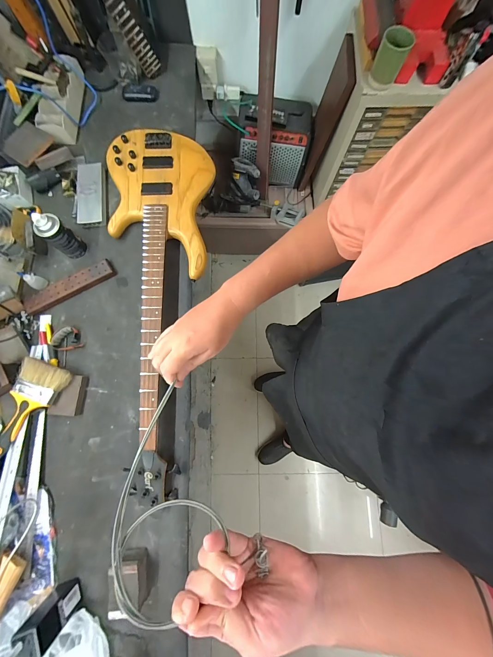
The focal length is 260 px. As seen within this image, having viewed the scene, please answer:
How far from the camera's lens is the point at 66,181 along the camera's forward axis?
80.8cm

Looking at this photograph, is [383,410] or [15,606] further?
[15,606]

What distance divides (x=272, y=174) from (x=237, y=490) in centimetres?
154.6

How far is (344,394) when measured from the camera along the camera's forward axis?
29.1cm

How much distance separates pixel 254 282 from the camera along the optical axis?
400 millimetres

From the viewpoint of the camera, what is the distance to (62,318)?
72.2 cm

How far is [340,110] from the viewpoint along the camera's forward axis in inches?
32.14

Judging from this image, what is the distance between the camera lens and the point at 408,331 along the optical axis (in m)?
0.210

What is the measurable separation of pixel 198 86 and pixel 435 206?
1.277m

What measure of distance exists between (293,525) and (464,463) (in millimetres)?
1416

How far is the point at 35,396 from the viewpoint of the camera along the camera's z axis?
24.59 inches

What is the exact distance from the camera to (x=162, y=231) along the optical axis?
28.82 inches

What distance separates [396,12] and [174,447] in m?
1.292

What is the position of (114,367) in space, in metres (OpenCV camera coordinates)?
(-0.356, 0.105, 0.698)

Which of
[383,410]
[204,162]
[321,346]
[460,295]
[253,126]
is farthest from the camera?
[253,126]

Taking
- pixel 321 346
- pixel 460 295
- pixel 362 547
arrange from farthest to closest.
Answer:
pixel 362 547
pixel 321 346
pixel 460 295

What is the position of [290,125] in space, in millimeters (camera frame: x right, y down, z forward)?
(172, -800, 1016)

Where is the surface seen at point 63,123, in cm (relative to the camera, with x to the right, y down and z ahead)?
(-57.8, -64.6, 81.4)

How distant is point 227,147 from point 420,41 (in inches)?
35.67

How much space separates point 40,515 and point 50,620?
0.199m

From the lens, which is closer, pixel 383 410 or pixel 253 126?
pixel 383 410

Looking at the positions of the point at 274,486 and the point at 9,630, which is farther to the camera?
the point at 274,486

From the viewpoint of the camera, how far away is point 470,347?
0.590 feet
